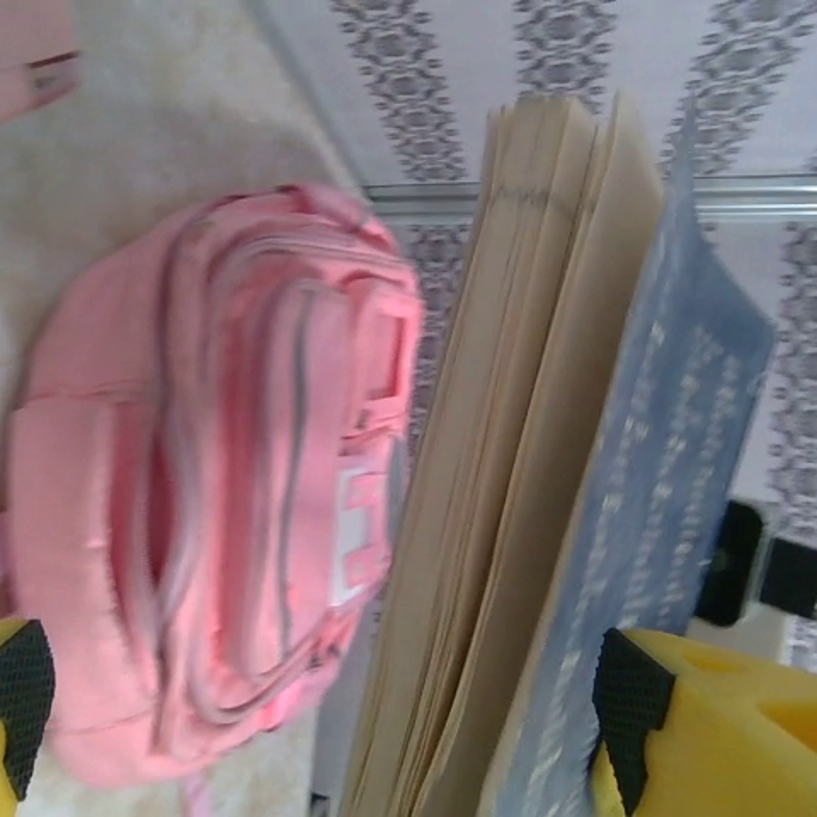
In this camera frame, is the book above or below where the gripper is pointing, i.e. should it move up or down?
Options: down | up
-> up
Which side of the fingers is the book on, and how far over?
Options: right 1.8 in | left 1.8 in
-> right 1.8 in
remaining TCP advance to the book?
Options: 1.3 in | 2.3 in
-> 1.3 in
